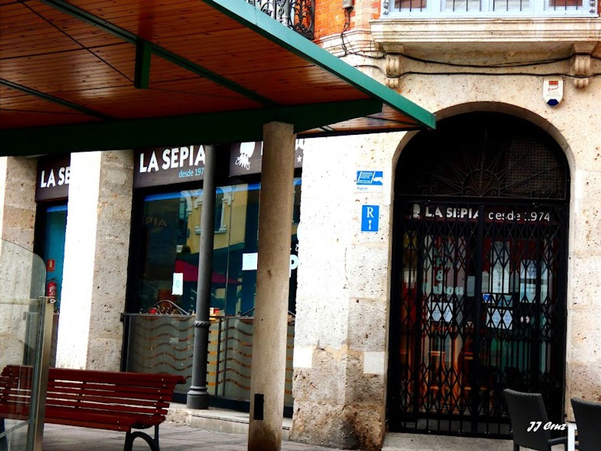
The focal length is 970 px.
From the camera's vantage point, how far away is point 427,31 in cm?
1115

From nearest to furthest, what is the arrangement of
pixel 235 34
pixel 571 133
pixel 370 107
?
pixel 235 34 → pixel 370 107 → pixel 571 133

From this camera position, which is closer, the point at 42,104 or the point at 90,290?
the point at 42,104

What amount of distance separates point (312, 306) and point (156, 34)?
5.13m

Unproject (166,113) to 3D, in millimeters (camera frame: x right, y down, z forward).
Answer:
(-1373, -1146, 9891)

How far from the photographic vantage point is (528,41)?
35.9 ft

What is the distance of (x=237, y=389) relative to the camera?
1323cm

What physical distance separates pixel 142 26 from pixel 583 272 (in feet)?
20.1

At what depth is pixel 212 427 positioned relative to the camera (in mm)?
12492

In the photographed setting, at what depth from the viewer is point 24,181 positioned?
59.0ft

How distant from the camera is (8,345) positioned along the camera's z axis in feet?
21.6

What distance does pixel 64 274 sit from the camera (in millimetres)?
15508

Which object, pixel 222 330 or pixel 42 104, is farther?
pixel 222 330

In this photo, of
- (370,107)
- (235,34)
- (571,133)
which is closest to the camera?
(235,34)

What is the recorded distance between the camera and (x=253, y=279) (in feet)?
44.1

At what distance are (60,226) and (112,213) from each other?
10.2 feet

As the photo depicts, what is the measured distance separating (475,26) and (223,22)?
5.04 meters

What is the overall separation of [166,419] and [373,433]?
3.43 meters

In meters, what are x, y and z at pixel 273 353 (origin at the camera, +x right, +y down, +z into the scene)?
(-0.25, 1.17, 8.86)

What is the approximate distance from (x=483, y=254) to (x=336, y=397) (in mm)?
2455

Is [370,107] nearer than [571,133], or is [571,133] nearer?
[370,107]

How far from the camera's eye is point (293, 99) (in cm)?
892

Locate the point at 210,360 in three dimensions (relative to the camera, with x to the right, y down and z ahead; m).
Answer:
(-1.27, 1.91, 13.68)
